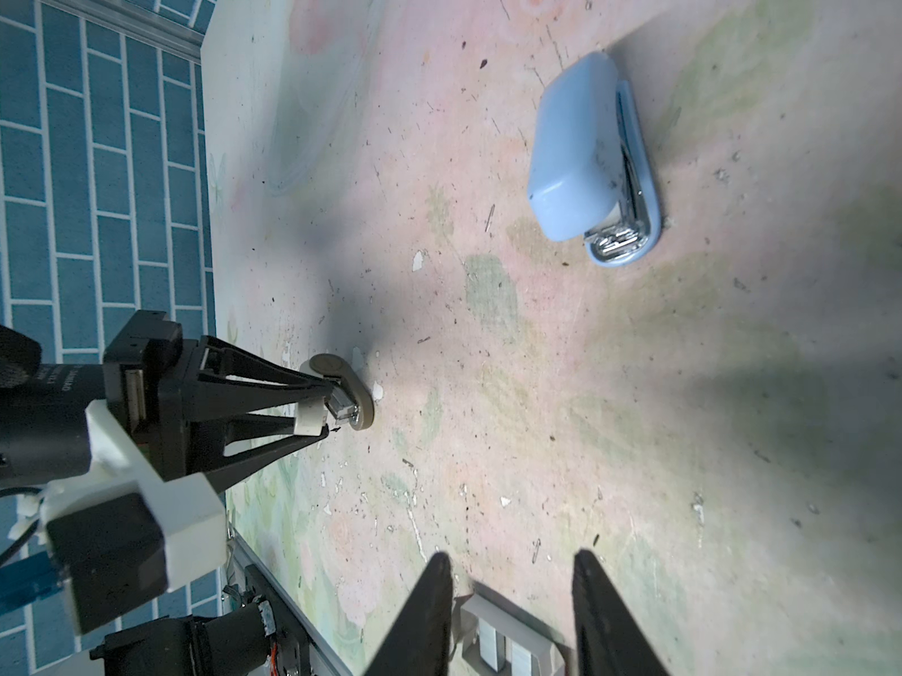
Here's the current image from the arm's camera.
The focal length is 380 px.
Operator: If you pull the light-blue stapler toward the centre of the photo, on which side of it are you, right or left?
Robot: left
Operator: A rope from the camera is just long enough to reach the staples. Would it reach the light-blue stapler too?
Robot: yes
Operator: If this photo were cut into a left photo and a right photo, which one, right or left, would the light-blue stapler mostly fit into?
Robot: right
